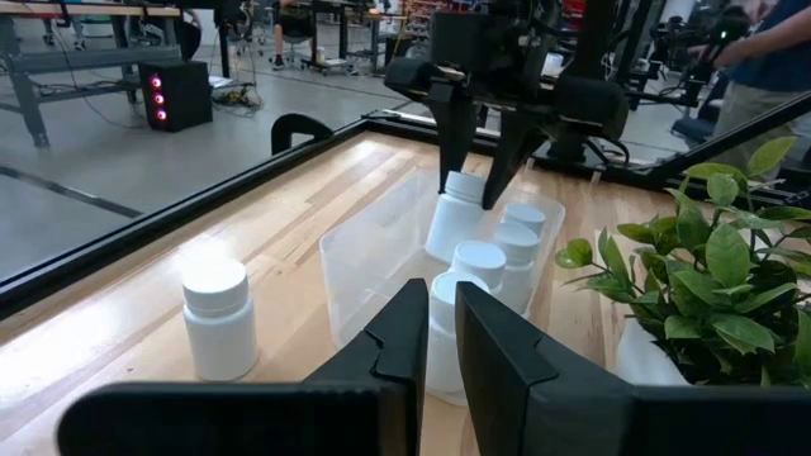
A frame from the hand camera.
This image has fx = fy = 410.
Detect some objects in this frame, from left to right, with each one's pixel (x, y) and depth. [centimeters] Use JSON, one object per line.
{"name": "metal workbench", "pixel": [19, 65], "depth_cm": 253.9}
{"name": "black computer tower", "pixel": [178, 98], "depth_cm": 317.9}
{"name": "black chair", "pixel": [188, 36], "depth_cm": 346.9}
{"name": "green potted plant", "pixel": [712, 293], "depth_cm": 18.3}

